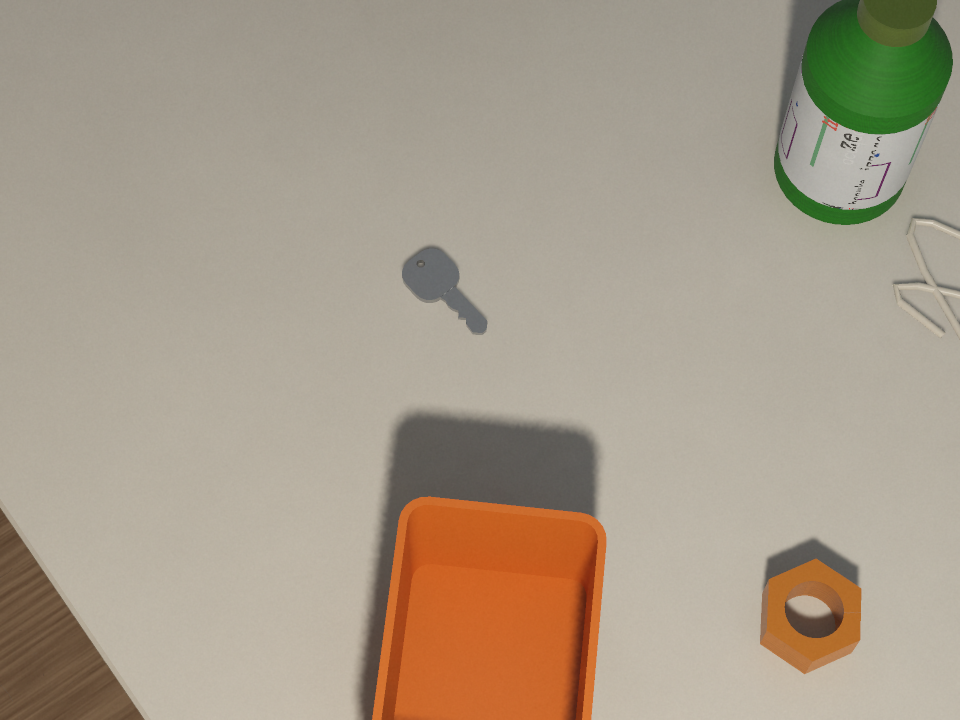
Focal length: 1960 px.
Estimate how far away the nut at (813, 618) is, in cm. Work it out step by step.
Real size ≈ 4.4 cm
Endpoints: (765, 586), (855, 646)
Size in pixels = √((855 - 765)² + (646 - 586)²) = 108 px
Depth = focal length · real size / size in pixels = 1960 · 4.4 / 108 = 79.9 cm
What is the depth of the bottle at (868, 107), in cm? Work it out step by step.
Real size ≈ 6.0 cm
Endpoints: (794, 85), (929, 126)
Size in pixels = √((929 - 794)² + (126 - 85)²) = 141 px
Depth = focal length · real size / size in pixels = 1960 · 6.0 / 141 = 83.4 cm
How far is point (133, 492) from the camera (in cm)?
84.8
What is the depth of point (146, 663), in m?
0.817
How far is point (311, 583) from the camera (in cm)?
83.2
